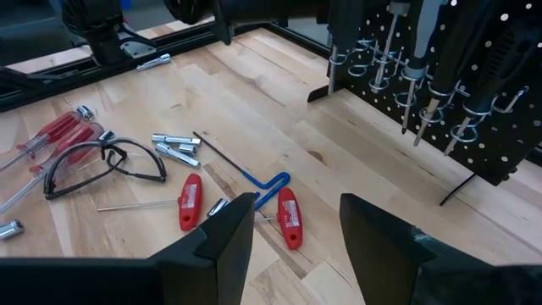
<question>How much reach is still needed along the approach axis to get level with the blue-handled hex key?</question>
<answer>23.0 centimetres</answer>
